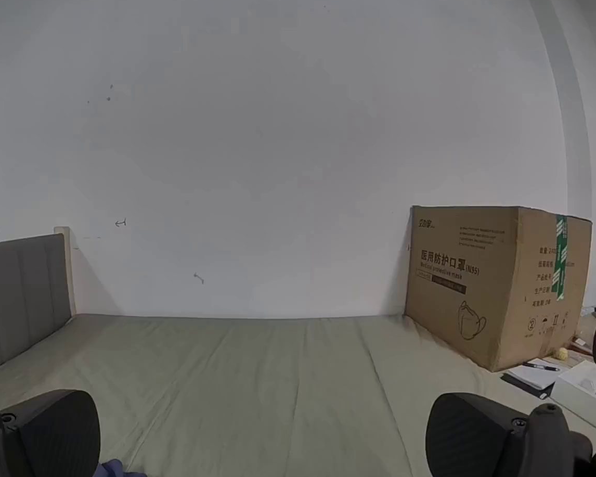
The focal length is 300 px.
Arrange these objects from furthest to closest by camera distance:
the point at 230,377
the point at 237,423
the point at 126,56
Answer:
the point at 126,56 > the point at 230,377 > the point at 237,423

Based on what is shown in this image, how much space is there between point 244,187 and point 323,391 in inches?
31.43

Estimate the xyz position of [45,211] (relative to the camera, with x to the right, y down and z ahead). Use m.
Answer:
(-1.092, -0.132, 0.968)

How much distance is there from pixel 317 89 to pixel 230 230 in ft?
2.294

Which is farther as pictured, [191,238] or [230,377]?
[191,238]

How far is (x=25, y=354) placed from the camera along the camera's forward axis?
59.5 cm

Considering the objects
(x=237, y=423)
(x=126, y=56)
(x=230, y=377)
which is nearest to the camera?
(x=237, y=423)

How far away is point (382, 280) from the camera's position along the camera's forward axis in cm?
128.6

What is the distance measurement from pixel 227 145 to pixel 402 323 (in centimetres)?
102.1

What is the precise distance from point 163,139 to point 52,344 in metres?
0.881

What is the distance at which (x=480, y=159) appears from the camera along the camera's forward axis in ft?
4.372

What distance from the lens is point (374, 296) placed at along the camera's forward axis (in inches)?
50.54

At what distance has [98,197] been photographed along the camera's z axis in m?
1.023

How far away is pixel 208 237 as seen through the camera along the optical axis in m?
1.128

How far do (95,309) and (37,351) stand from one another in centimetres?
42.6

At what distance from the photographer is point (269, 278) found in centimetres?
118.6

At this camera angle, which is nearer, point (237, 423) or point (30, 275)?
point (237, 423)

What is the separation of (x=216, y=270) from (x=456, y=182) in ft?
3.917

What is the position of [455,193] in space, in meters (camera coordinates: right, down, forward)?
(0.772, -0.225, 1.319)

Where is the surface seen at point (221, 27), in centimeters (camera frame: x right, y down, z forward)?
(-30.6, -93.5, 105.8)

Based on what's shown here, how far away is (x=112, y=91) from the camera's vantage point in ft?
3.251

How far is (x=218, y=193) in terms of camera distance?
1.122 metres

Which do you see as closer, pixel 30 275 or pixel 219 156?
pixel 30 275
